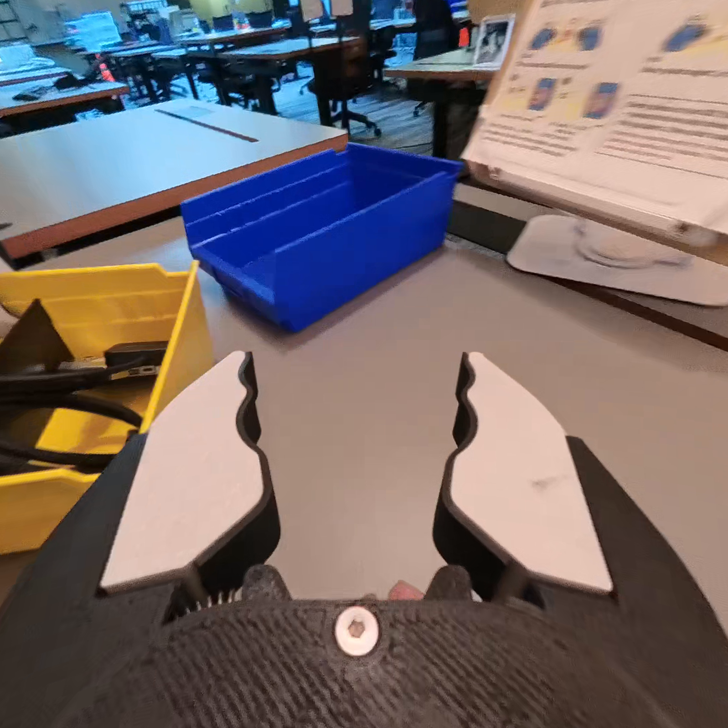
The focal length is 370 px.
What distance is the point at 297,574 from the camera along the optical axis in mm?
230

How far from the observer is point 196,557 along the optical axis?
0.061 meters

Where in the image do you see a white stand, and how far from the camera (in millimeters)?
[653,103], 316 millimeters

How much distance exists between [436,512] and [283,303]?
0.325m

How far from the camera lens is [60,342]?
34.3cm

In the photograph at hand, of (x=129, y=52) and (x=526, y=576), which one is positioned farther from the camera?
(x=129, y=52)

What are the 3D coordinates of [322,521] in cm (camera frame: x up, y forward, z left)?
(-11.1, 25.4, 3.0)

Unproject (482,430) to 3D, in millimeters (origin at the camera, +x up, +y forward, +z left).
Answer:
(-17, 90, -29)

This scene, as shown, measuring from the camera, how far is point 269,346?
1.312ft

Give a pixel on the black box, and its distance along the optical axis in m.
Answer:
[134,353], 0.317 m

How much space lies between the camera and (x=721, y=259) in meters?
0.293

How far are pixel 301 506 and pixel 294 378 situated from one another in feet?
0.438

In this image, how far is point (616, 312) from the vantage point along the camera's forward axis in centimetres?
39.0

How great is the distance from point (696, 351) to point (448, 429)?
9.60 inches

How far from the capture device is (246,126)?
102.0 cm

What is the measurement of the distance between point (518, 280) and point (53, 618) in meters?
0.479

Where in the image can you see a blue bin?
(322, 230)

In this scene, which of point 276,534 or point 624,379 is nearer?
point 276,534

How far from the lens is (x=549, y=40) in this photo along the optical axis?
1.255ft

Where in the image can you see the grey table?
(393,411)

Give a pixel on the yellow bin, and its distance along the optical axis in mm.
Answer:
(175, 339), 243 mm

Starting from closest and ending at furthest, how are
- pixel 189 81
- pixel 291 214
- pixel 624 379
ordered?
pixel 624 379 < pixel 291 214 < pixel 189 81
